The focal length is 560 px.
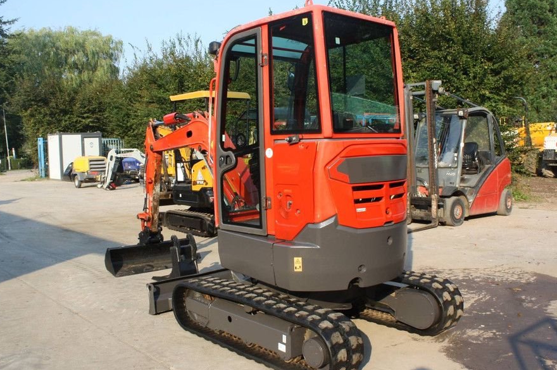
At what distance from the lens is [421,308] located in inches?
202

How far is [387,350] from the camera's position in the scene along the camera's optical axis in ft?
16.4

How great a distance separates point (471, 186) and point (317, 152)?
8.45m

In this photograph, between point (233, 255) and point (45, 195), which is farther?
point (45, 195)

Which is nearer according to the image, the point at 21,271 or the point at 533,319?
the point at 533,319

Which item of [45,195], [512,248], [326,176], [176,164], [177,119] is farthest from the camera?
[45,195]

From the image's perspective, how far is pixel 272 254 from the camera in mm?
4607

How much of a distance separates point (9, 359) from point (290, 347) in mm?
2520

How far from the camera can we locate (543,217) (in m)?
12.5

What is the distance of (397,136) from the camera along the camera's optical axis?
196 inches

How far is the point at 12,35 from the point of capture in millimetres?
48838

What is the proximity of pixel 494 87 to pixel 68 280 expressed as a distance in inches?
466

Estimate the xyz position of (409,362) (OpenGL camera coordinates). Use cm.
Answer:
(110, -149, -472)

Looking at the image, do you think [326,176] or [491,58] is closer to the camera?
[326,176]

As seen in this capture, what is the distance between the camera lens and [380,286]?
5.49m

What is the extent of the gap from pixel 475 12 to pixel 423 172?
5.89 m

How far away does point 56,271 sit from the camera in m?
8.17

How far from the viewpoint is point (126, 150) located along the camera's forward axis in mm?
24786

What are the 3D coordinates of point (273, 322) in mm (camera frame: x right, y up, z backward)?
(-43, -1105, -4527)

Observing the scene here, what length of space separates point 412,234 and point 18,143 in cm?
4871

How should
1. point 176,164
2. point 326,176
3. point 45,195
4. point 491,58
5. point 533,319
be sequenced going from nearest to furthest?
point 326,176 < point 533,319 < point 176,164 < point 491,58 < point 45,195

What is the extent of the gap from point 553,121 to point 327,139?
90.6 feet

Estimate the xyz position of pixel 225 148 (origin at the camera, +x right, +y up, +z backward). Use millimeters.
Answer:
(-495, 339, -5216)
